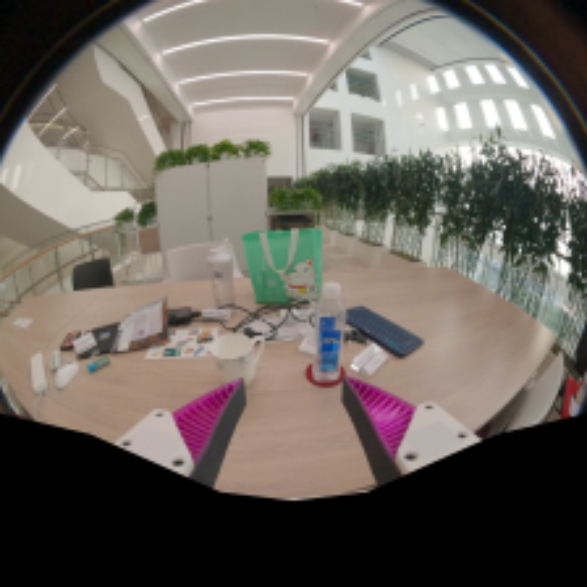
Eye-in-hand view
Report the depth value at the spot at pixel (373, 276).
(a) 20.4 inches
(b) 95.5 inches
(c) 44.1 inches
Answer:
c
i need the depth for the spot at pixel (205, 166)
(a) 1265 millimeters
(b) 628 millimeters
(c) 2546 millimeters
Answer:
c
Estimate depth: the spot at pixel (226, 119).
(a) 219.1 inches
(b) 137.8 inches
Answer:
a
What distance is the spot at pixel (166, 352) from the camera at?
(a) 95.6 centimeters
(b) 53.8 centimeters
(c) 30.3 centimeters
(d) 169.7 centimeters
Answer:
b
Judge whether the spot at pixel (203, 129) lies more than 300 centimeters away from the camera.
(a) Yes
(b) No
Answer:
a
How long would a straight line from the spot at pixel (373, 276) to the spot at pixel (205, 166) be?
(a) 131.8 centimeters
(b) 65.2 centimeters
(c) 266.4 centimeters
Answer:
c
